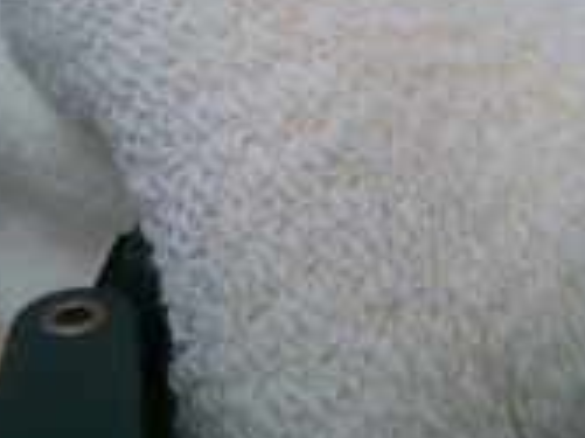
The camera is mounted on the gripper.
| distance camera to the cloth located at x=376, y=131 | 78 millimetres. |
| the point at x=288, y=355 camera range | 75 millimetres. |
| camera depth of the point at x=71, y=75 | 88 millimetres. |
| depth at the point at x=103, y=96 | 85 millimetres. |
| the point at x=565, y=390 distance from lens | 73 millimetres. |
